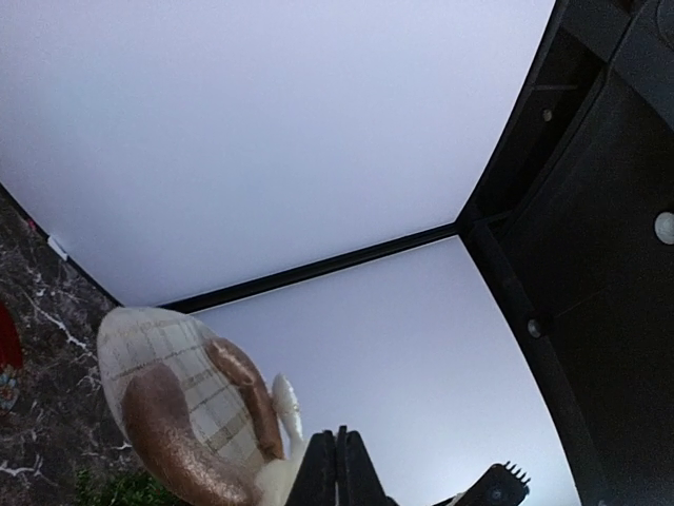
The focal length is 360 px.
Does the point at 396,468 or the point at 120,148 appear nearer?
the point at 120,148

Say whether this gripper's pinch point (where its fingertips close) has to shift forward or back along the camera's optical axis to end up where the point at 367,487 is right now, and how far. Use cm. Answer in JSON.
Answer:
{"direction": "back", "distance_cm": 2.8}

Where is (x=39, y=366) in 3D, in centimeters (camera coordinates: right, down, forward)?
(-40.9, 15.8, 38.1)

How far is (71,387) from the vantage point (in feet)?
1.462

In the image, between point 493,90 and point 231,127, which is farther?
point 493,90

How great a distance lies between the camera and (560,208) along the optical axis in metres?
2.112

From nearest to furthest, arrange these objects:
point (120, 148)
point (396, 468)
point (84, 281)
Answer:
point (120, 148) < point (84, 281) < point (396, 468)

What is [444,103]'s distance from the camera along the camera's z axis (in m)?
0.618

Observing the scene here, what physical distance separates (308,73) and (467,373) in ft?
2.520

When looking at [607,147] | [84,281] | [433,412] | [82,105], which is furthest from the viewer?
[607,147]

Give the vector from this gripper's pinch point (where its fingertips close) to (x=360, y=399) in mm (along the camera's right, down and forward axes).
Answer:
(74, 286, 713)

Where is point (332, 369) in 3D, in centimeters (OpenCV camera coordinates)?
(1.0, 27.6, 84.1)

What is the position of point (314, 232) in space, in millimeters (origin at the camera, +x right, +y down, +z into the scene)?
(-32, -51, 842)

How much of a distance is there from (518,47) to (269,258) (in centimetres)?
71.9

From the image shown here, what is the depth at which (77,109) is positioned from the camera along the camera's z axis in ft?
1.226

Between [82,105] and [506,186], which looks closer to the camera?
[82,105]

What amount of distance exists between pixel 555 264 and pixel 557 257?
0.169 ft

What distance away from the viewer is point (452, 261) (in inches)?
39.40

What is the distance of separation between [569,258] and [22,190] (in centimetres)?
271.2

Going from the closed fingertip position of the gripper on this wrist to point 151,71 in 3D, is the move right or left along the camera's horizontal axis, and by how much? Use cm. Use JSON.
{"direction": "left", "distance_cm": 22.8}

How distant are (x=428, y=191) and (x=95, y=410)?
0.858 meters

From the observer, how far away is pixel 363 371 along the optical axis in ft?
2.759

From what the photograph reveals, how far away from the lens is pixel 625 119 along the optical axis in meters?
1.487

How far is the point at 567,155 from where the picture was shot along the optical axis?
191.9 centimetres

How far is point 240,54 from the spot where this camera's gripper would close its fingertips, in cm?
46.6

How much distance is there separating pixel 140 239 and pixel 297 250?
381 mm

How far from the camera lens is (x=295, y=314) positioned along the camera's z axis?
0.911 meters
